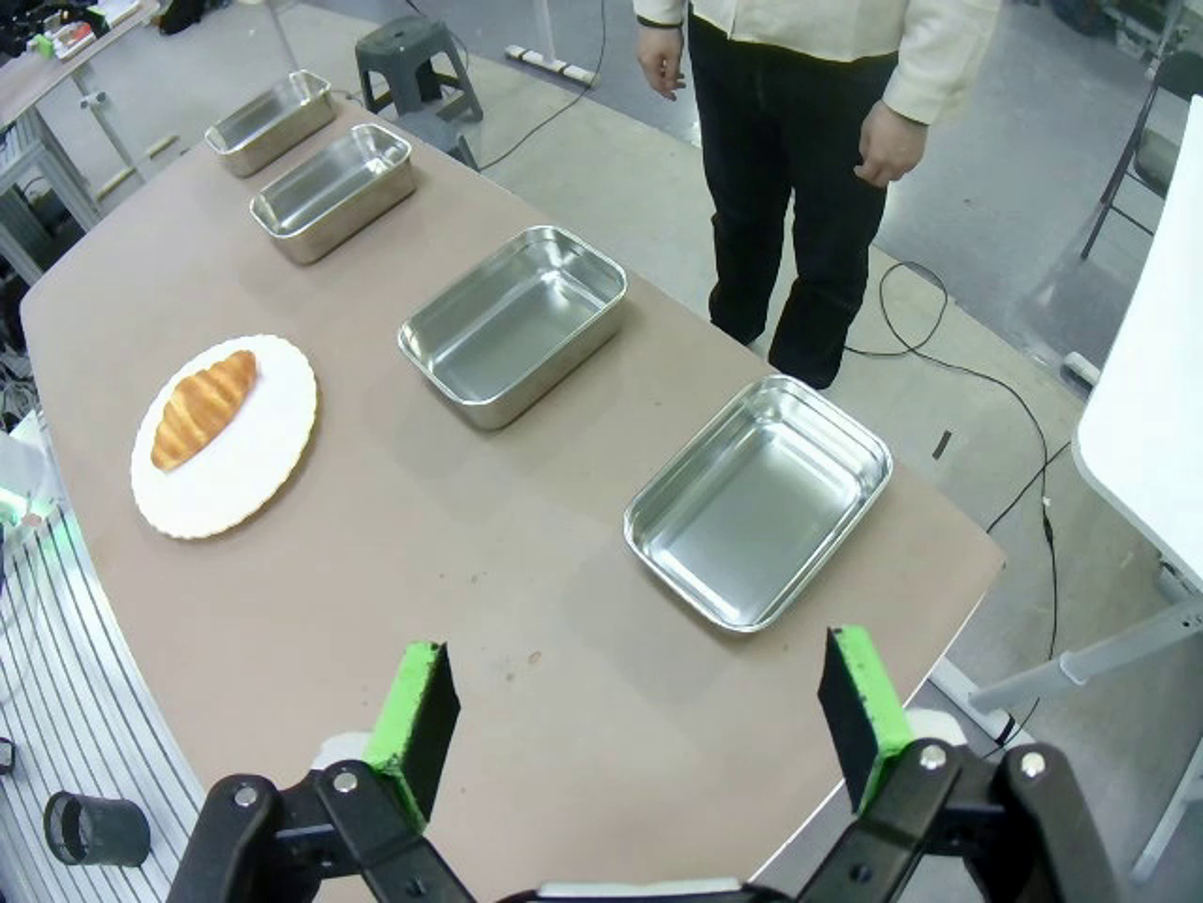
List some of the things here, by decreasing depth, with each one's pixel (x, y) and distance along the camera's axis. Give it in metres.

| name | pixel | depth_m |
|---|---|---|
| white table | [546, 59] | 2.358 |
| gray plastic stool | [401, 49] | 1.852 |
| rectangular metal tray | [254, 136] | 0.761 |
| rectangular metal tray | [328, 198] | 0.748 |
| rectangular metal tray | [521, 320] | 0.628 |
| croissant | [202, 405] | 0.578 |
| white plate | [230, 480] | 0.569 |
| rectangular metal tray | [745, 516] | 0.521 |
| white table | [1138, 441] | 0.518 |
| black cup | [79, 830] | 0.459 |

